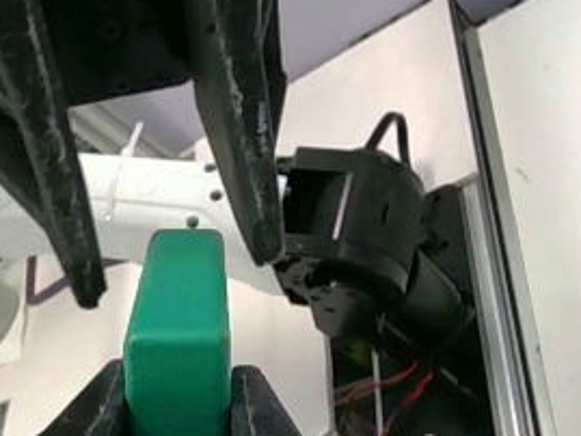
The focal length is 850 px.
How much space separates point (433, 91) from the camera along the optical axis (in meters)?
0.652

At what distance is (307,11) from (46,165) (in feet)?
1.949

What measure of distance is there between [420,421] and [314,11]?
37.1cm

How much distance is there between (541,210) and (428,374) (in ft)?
0.411

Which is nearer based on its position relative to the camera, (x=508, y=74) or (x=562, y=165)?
(x=562, y=165)

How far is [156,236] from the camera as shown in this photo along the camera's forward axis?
0.162 metres

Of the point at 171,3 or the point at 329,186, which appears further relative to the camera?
the point at 329,186

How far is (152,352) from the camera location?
4.71 inches

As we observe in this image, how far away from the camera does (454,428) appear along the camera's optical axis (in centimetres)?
48.7

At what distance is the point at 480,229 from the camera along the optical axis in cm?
55.3

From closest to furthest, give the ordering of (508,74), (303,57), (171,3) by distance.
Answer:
(171,3)
(508,74)
(303,57)

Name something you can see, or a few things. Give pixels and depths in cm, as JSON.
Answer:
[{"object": "green block", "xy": [178, 374], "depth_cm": 12.0}]

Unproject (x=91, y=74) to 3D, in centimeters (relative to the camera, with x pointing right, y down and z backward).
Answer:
(-4.9, -3.5, -20.9)

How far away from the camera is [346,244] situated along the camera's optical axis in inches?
16.78

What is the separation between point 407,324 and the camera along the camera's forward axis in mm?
487

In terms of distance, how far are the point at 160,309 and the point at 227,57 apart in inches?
2.21

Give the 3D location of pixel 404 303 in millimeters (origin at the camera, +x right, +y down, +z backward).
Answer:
(62, 47, -469)

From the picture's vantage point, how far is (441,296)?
496mm
